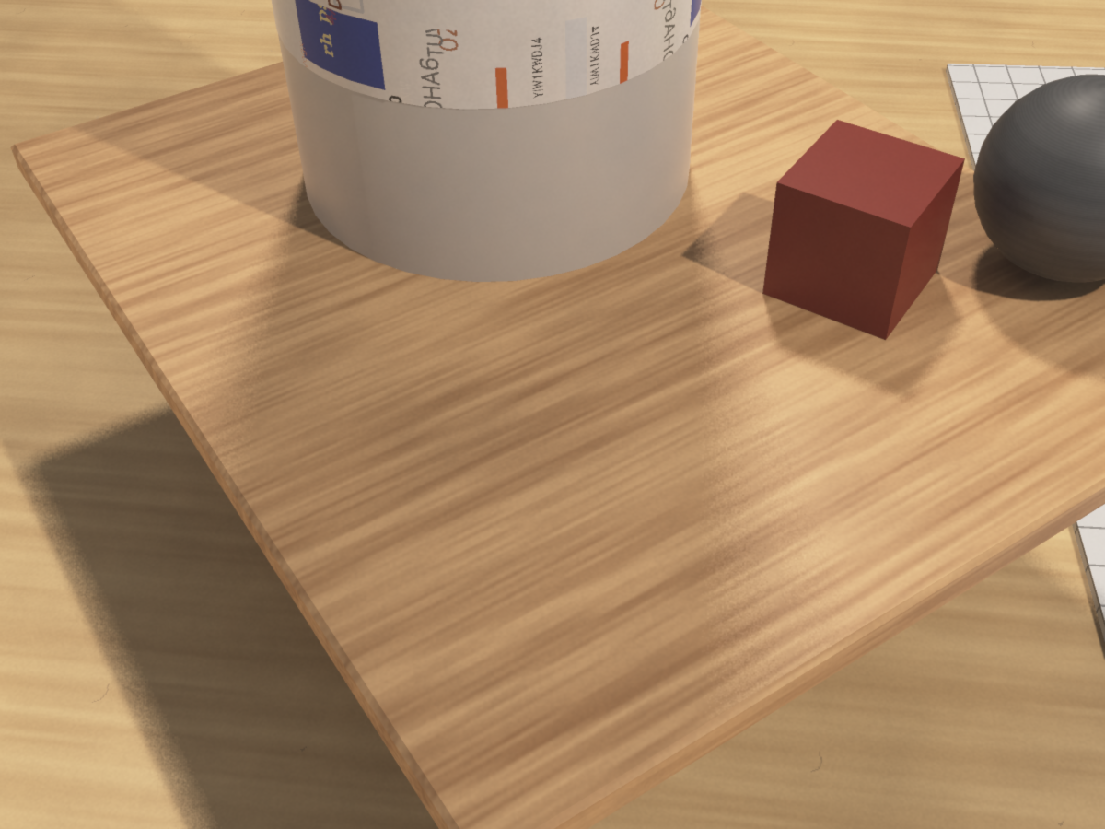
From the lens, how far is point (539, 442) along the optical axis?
0.737ft

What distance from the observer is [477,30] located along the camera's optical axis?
0.720ft

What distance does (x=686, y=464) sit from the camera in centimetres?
22.0

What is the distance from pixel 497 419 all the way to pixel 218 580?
0.331 feet

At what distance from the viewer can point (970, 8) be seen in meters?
0.491

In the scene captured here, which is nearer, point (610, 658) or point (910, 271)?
point (610, 658)

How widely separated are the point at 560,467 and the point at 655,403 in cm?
2.4

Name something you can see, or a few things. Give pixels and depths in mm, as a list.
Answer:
- cube (860, 227): 231 mm

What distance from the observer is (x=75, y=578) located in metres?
0.294

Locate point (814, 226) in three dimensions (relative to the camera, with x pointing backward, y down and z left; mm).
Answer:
(-236, -35, -49)

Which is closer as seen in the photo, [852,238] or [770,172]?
[852,238]

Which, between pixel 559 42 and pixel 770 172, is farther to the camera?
pixel 770 172

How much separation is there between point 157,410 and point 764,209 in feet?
0.554

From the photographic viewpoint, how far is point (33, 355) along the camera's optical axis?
0.352m

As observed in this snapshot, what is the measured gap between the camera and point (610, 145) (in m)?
0.244

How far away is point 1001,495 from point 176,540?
19.0 centimetres

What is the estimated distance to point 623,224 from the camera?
260 millimetres

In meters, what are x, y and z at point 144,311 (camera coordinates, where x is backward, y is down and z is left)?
(-0.253, -0.021, 0.082)
